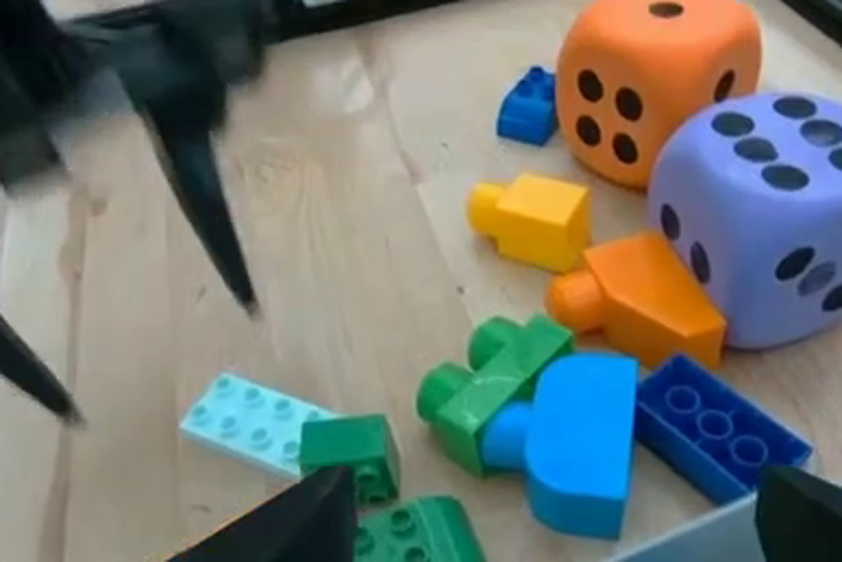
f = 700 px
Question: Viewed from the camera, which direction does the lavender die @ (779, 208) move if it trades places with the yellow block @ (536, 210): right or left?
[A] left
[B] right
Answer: A

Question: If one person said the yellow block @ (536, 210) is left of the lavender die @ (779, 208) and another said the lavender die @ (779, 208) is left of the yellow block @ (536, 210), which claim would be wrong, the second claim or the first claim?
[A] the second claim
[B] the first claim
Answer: A

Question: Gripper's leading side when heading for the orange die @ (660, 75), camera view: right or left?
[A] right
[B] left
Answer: A

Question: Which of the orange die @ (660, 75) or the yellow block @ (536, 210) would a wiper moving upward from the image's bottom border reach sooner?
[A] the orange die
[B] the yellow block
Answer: B

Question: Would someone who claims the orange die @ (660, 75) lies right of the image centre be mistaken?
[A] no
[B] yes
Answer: A

